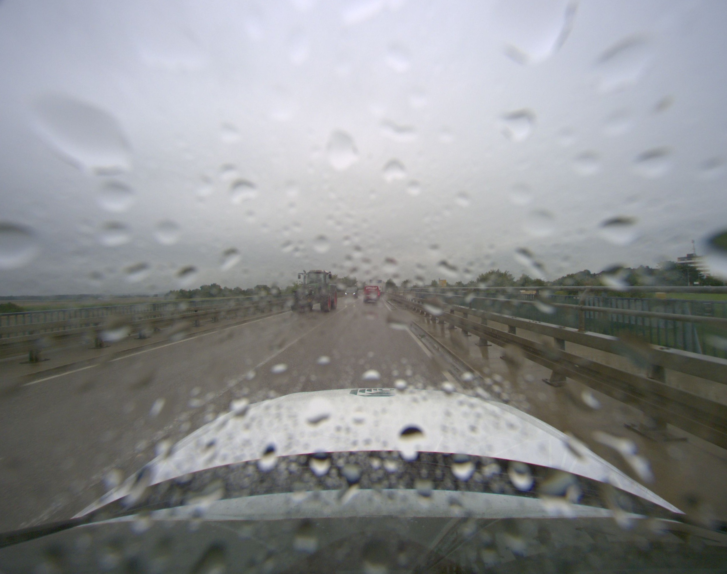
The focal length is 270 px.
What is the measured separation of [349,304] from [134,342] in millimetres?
19248

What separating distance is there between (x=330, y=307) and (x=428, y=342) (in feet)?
39.7

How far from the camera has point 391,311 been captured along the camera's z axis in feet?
56.5

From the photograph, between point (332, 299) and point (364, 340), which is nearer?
point (364, 340)

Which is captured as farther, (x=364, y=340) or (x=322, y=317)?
(x=322, y=317)

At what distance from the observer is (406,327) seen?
32.7 feet

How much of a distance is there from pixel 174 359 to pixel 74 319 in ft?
10.00

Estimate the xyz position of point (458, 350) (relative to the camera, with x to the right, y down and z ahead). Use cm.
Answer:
(200, 143, 605)

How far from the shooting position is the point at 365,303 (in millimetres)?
29560

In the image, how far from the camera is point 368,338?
25.9 feet

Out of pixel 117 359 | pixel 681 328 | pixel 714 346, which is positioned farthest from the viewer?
pixel 117 359

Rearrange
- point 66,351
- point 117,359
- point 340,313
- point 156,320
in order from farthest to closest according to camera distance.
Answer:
1. point 340,313
2. point 156,320
3. point 66,351
4. point 117,359

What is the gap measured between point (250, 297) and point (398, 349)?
14.3 m

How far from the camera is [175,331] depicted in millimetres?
9532

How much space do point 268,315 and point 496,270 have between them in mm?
65980

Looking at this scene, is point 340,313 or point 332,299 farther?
point 332,299

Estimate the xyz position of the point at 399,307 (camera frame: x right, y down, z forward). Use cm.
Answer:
(223, 158, 1947)

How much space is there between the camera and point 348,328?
1003 centimetres

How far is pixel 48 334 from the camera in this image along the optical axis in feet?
18.9

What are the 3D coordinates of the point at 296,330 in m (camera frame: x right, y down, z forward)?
(-2.58, 1.60, 9.75)

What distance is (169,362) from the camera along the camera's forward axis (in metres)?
5.67

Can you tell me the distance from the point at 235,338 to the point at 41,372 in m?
3.95

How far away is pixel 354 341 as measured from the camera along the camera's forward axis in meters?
7.55
